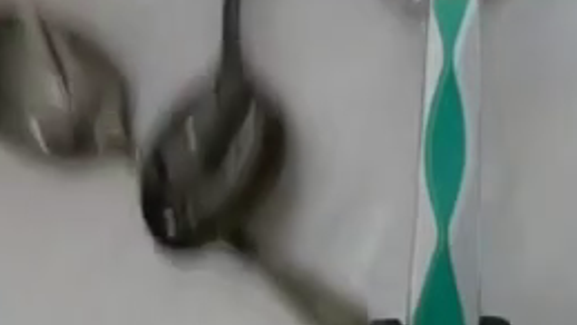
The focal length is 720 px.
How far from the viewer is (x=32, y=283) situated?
21.4cm

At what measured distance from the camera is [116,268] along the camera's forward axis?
20.7 centimetres

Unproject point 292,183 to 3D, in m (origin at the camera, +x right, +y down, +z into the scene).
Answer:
(0.002, 0.006, 0.195)

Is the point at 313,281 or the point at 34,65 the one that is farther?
the point at 34,65

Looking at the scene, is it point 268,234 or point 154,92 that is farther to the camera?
point 154,92

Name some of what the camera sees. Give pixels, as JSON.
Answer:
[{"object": "teal-handled spoon", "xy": [442, 181]}]

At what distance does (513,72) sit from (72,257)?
0.435ft

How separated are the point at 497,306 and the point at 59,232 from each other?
12.6 centimetres

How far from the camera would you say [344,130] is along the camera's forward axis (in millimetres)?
194

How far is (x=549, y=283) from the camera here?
0.551 ft

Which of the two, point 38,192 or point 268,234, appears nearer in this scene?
point 268,234

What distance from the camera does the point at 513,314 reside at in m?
0.17

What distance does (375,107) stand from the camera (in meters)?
0.19

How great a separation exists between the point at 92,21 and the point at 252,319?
0.341 feet

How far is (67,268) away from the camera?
0.21 metres

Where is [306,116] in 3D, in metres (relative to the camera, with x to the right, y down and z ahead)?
(0.005, -0.012, 0.198)

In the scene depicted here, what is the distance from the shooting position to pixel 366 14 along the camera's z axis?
199 mm
